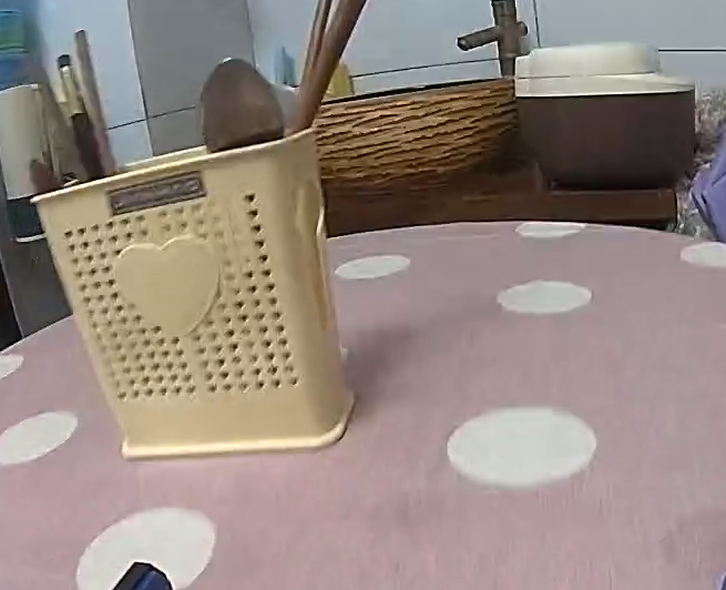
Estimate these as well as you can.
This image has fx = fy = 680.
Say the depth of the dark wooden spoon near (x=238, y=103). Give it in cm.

28.7 cm.

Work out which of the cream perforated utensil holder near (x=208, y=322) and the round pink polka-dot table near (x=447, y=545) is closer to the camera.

The round pink polka-dot table.

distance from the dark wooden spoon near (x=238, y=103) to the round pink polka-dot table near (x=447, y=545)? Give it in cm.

20.4 cm.

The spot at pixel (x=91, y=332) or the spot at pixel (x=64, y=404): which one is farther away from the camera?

The spot at pixel (x=64, y=404).

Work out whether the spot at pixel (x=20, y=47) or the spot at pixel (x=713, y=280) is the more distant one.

The spot at pixel (x=20, y=47).

